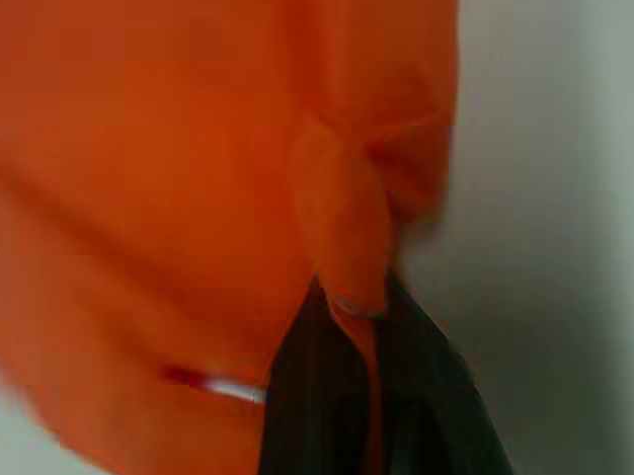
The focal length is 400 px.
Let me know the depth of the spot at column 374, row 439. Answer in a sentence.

The scene depth at the spot at column 374, row 439 is 6.2 cm.

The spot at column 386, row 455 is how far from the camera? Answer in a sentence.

In this image, the depth of the spot at column 386, row 455 is roughly 6.3 cm.

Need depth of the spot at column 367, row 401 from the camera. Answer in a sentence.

The spot at column 367, row 401 has a depth from the camera of 6.0 cm.

